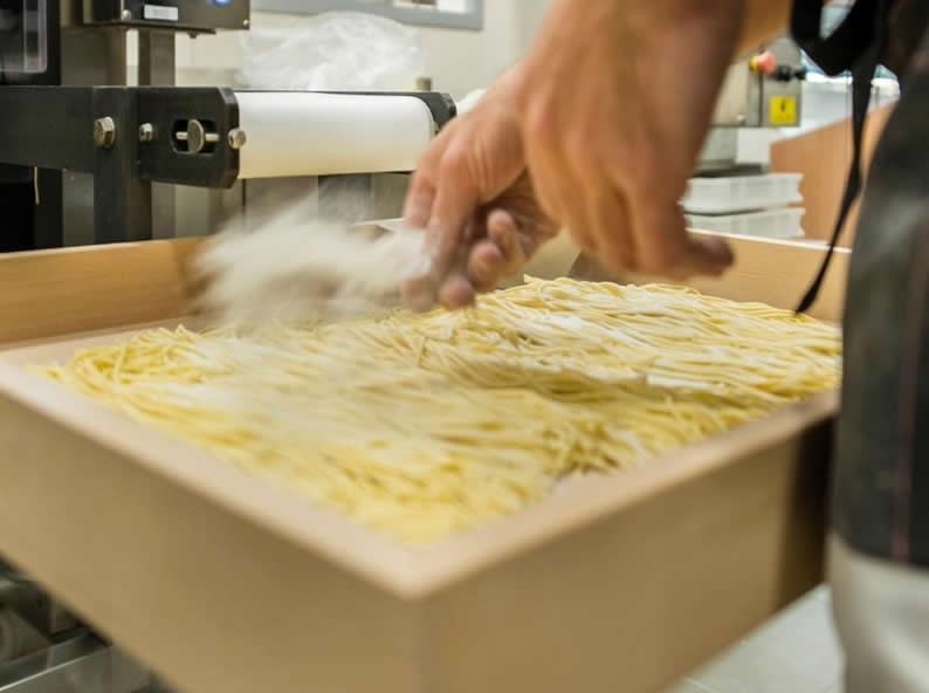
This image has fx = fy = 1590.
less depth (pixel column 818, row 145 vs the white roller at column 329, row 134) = white roller at column 329, row 134
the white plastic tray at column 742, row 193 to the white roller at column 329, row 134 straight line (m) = 1.6
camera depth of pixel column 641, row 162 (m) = 1.5
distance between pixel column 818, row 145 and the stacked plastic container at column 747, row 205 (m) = 0.7
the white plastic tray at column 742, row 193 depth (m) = 3.5
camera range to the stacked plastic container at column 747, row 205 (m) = 3.6
